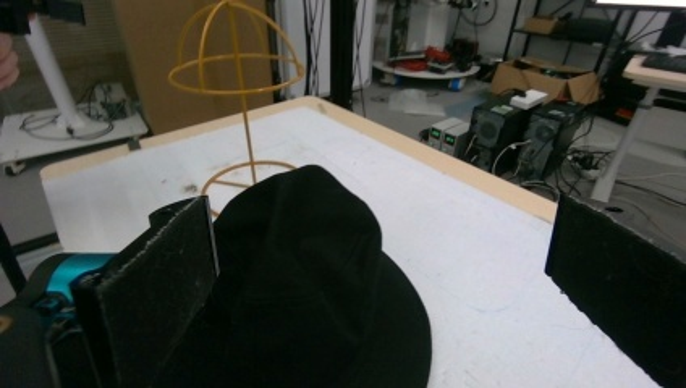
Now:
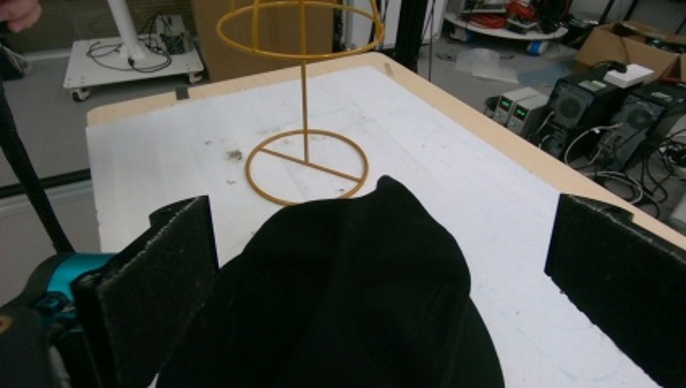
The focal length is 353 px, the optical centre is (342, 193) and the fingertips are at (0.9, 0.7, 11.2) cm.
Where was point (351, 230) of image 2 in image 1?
[282, 193]
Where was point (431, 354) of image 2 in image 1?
[354, 280]
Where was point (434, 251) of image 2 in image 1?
[350, 210]
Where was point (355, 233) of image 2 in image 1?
[286, 196]
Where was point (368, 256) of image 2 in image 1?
[299, 212]
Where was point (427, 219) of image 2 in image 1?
[342, 188]
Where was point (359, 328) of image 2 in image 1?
[297, 259]
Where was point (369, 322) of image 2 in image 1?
[305, 258]
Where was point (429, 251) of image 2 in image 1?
[346, 210]
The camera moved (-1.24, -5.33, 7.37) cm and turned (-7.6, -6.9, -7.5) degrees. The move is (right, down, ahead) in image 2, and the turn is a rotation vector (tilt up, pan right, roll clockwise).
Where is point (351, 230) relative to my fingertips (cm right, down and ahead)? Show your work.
In image 1: (282, 193)
Lens distortion: small
With the camera's turn undone = (282, 193) rotated by (7.6, 6.9, 7.5) degrees = (328, 141)
Shift in y = 141 - 230 = -89 px
Pixels from centre = 141 - 193 = -52 px
Depth = (focal length * move down - pixels from centre * move ahead) / shift = (353 * (-5.33) - (-52) * 7.37) / (-89) = (-1881.49 - (-383.24)) / (-89) = -1498.25 / (-89) = 16.8 cm
Right of the camera = (x - centre x) * depth / focal length = (351 - 342) * 16.8 / 353 = 0.4 cm
Down from the camera = (y - centre y) * depth / focal length = (230 - 193) * 16.8 / 353 = 1.8 cm
From the fingertips = (right, down, depth) - fingertips = (0.4, 1.8, 16.8) - (0.9, 0.7, 11.2) = (-0.5, 1.1, 5.6) cm
Would the fingertips close on that exact spot? no
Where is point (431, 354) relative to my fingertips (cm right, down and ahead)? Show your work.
In image 1: (354, 280)
Lens distortion: small
With the camera's turn undone = (354, 280) rotated by (7.6, 6.9, 7.5) degrees = (388, 236)
Shift in y = 236 - 354 = -118 px
Pixels from centre = 236 - 193 = 43 px
Depth = (focal length * move down - pixels from centre * move ahead) / shift = (353 * (-5.33) - 43 * 7.37) / (-118) = (-1881.49 - 316.91) / (-118) = -2198.4 / (-118) = 18.6 cm
Right of the camera = (x - centre x) * depth / focal length = (431 - 342) * 18.6 / 353 = 4.7 cm
Down from the camera = (y - centre y) * depth / focal length = (354 - 193) * 18.6 / 353 = 8.5 cm
From the fingertips = (right, down, depth) - fingertips = (4.7, 8.5, 18.6) - (0.9, 0.7, 11.2) = (3.8, 7.8, 7.4) cm
Would the fingertips close on that exact spot? no
